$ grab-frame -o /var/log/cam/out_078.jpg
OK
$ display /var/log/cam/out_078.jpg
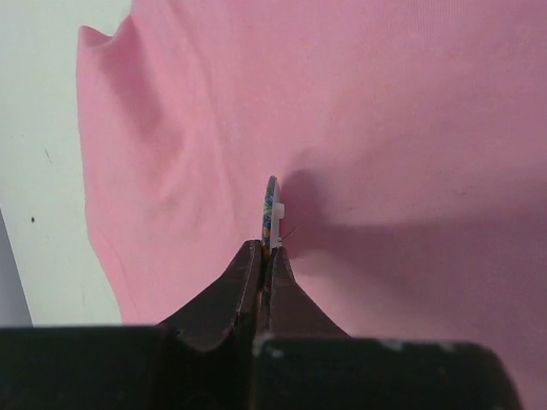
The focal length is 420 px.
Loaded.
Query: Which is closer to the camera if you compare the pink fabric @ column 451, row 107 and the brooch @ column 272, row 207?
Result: pink fabric
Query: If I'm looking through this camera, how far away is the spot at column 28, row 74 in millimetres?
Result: 344
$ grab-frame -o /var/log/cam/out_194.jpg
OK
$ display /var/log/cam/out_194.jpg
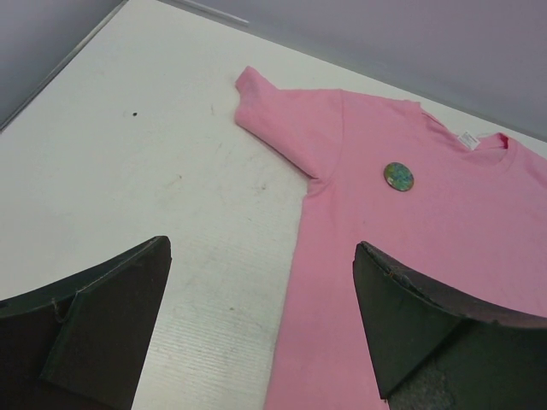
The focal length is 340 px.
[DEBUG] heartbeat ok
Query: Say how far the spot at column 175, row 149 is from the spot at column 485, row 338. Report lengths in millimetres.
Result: 385
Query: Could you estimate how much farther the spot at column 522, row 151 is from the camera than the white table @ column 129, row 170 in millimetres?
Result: 166
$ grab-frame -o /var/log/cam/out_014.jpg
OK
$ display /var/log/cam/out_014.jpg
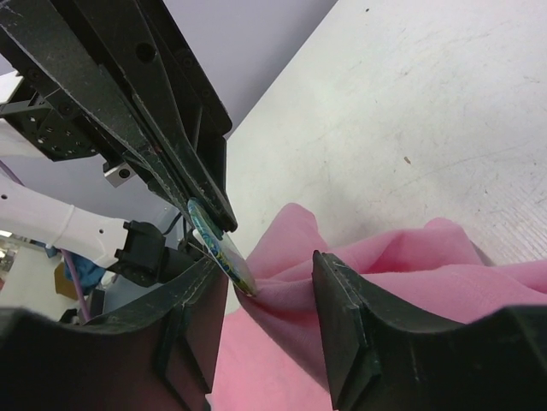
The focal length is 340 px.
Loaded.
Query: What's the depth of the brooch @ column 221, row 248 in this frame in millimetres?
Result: 117
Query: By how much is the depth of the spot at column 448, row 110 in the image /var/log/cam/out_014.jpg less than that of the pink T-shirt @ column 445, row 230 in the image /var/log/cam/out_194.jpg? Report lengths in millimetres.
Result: 83
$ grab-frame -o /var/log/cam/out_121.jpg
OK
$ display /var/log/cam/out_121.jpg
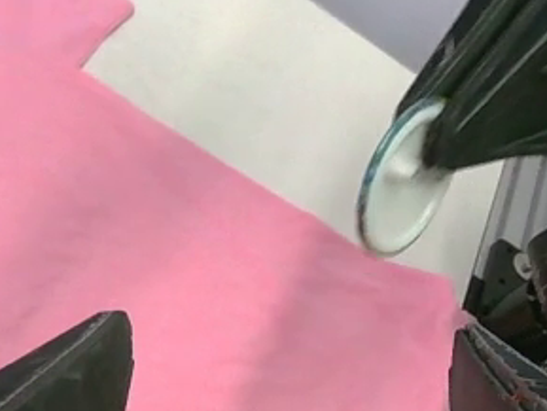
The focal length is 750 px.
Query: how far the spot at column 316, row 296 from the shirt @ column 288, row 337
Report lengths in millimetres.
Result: 46
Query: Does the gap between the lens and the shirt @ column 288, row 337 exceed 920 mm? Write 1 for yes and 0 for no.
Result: 0
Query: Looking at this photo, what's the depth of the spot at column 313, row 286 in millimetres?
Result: 563
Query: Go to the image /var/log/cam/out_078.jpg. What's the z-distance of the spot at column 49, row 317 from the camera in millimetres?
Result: 445
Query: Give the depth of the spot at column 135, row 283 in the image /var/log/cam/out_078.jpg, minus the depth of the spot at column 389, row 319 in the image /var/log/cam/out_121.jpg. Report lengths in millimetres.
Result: -284
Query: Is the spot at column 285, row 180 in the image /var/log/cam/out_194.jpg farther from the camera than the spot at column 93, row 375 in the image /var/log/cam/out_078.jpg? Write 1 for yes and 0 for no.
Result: 1
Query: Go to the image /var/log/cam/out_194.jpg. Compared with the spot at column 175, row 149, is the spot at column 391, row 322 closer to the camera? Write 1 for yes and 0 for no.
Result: 1
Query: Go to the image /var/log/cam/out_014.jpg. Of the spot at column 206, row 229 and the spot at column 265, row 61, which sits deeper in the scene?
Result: spot at column 265, row 61
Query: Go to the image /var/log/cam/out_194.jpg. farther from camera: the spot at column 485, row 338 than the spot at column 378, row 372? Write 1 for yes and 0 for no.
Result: 0
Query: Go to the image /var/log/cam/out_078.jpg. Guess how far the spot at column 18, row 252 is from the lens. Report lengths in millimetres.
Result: 481
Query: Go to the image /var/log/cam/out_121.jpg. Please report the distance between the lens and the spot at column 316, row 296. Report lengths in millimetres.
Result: 560
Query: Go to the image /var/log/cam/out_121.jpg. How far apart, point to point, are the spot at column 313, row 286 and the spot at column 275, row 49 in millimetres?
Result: 248
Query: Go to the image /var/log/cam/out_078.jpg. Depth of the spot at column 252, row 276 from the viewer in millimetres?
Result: 109
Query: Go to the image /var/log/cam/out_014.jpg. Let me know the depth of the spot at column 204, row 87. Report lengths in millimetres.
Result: 183
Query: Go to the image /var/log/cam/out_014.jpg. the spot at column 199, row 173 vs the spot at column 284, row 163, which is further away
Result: spot at column 284, row 163
